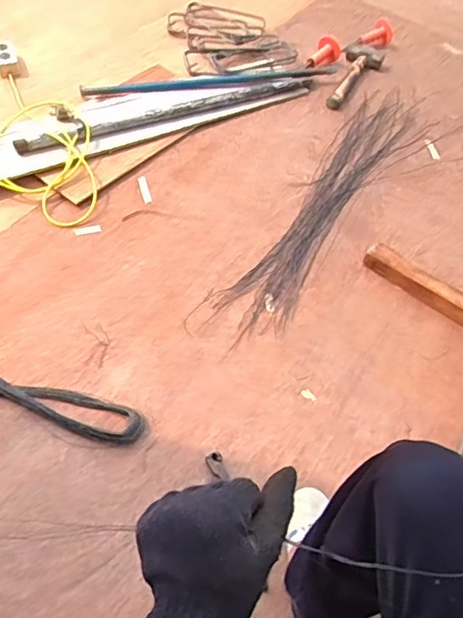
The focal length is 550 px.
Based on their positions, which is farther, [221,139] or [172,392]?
[221,139]

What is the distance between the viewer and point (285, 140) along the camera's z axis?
5.065 ft

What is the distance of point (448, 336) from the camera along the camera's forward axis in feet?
3.952

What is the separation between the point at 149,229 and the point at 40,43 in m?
0.921

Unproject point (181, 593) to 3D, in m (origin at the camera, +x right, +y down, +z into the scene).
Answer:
(-0.033, 0.187, 0.354)

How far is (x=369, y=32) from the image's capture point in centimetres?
193.2

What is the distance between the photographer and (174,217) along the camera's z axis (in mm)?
1281

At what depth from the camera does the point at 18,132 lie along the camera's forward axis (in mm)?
1364

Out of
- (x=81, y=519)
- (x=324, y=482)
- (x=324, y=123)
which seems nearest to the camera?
(x=81, y=519)

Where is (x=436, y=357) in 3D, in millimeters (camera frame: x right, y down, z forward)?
(425, 101, 1171)

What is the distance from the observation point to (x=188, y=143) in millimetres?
1470

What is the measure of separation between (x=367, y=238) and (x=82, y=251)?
67.4 centimetres

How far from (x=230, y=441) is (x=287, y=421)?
11.6 centimetres

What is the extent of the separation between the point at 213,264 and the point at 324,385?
1.181 feet

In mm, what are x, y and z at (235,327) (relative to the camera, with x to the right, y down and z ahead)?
(7, 37, 1126)

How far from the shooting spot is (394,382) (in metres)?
1.123

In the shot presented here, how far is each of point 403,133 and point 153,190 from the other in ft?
2.554

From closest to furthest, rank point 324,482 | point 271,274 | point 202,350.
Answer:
1. point 324,482
2. point 202,350
3. point 271,274

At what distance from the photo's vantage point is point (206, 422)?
99.6 centimetres

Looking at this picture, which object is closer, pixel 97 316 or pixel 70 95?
pixel 97 316

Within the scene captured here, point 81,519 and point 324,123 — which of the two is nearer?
point 81,519

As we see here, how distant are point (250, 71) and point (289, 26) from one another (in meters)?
0.366

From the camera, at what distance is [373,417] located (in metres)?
1.055
